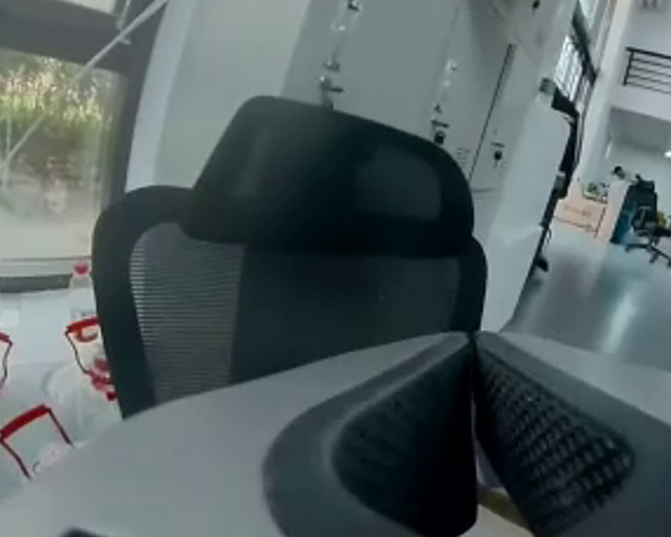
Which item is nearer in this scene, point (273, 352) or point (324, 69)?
point (324, 69)

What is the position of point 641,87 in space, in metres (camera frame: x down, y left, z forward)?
(-2.722, -4.791, 3.738)

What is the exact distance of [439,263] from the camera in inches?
21.55

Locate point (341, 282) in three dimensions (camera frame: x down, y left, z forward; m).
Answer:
(0.019, -0.008, 0.515)

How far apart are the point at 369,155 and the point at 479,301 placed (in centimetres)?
32.3

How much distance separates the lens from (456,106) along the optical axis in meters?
0.703

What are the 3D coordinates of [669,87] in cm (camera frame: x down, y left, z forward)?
(-262.9, -514.5, 341.3)

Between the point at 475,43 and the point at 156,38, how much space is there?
834 mm

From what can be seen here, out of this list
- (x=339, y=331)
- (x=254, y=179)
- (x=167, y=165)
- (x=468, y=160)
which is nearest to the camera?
(x=254, y=179)

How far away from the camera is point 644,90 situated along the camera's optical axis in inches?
146.20

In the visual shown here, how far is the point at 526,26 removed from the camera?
2.475 feet

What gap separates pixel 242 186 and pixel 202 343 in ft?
0.724

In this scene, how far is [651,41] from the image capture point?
3354mm

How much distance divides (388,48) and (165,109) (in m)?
0.519

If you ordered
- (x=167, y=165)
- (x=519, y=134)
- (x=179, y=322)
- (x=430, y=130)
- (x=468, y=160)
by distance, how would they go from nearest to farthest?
(x=179, y=322), (x=430, y=130), (x=167, y=165), (x=468, y=160), (x=519, y=134)

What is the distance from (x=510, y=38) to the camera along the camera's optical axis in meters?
0.721

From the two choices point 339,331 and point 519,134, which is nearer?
point 339,331

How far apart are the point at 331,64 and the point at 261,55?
10.3 centimetres

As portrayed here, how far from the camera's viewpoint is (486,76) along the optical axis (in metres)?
0.728

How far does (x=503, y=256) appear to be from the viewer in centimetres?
119.7

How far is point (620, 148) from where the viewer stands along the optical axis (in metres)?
4.337

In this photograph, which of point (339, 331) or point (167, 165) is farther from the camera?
point (167, 165)

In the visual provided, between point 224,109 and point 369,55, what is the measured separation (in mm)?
245
